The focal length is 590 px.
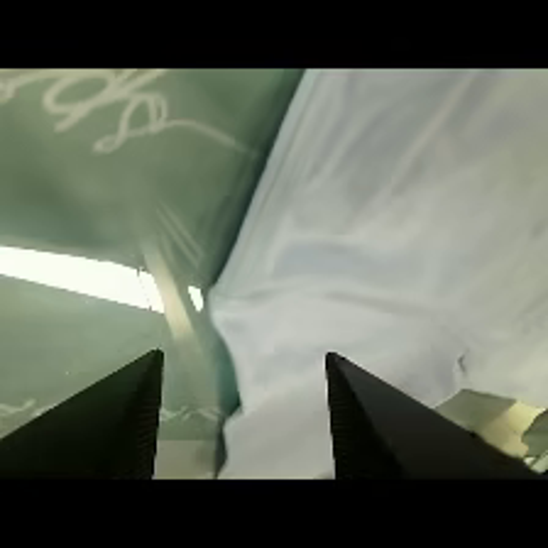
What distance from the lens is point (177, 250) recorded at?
194mm

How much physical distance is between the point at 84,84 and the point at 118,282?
6.9 cm

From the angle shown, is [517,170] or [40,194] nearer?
[40,194]

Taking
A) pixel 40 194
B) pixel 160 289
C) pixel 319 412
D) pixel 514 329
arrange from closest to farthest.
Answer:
pixel 40 194
pixel 160 289
pixel 319 412
pixel 514 329

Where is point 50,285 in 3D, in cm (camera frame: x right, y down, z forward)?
(-6.2, 0.0, 17.7)

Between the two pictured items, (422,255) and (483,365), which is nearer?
(422,255)

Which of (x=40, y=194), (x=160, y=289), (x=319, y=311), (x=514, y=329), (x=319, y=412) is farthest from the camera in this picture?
(x=514, y=329)

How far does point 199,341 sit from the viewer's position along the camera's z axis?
9.21 inches

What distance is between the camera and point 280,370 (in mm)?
281

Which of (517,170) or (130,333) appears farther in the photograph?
(517,170)

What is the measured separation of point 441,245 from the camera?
11.13 inches

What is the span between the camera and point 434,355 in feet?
1.216

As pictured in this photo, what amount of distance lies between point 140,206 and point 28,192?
3.3 cm

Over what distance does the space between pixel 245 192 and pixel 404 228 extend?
9.3 cm

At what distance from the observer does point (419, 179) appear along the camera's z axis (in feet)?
0.778

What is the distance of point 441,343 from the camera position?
0.365 meters

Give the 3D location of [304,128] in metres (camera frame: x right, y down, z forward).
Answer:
(0.016, -0.049, 0.186)

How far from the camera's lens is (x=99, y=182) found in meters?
0.162

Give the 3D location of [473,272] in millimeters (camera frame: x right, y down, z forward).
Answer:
(119, -6, 320)

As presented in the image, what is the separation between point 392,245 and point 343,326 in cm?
4.9

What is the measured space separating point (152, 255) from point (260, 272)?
0.049 metres

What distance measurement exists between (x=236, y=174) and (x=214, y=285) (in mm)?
48

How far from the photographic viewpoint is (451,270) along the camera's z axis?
30.5cm
